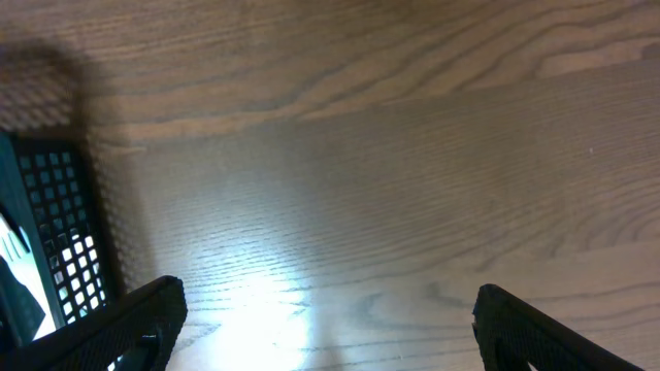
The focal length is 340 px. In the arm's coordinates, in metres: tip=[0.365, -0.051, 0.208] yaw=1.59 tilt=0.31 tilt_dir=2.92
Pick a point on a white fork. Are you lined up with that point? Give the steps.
White fork: at (17, 256)
Where the gripper would land: (310, 191)
Gap right in the image ≈ -0.254 m
Gap up in the image ≈ -0.053 m
Image right, in the arm's axes = (cos(yaw), sin(yaw)) = (cos(1.59), sin(1.59)) = (-0.019, 1.000)
Image up, in the arm's axes = (-sin(yaw), cos(yaw)) = (-1.000, -0.019)
Move = gap right × image right + gap up × image up = -0.254 × (-0.019, 1.000) + (-0.053) × (-1.000, -0.019) = (0.058, -0.253) m
Target = tip + move = (0.365, -0.051) + (0.058, -0.253) = (0.423, -0.304) m
Length of the move = √(0.058² + (-0.253)²) = 0.260 m
Lined up (within 0.02 m)? 0.260 ≥ 0.02, so no
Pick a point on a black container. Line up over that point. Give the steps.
Black container: at (46, 195)
Where the gripper would land: (310, 191)
Gap right in the image ≈ -0.194 m
Gap up in the image ≈ 0.007 m
Image right, in the arm's axes = (cos(yaw), sin(yaw)) = (cos(1.59), sin(1.59)) = (-0.019, 1.000)
Image up, in the arm's axes = (-sin(yaw), cos(yaw)) = (-1.000, -0.019)
Move = gap right × image right + gap up × image up = -0.194 × (-0.019, 1.000) + 0.007 × (-1.000, -0.019) = (-0.003, -0.194) m
Target = tip + move = (0.365, -0.051) + (-0.003, -0.194) = (0.362, -0.245) m
Length of the move = √((-0.003)² + (-0.194)²) = 0.194 m
Lined up before the move (within 0.02 m)? 0.194 ≥ 0.02, so no
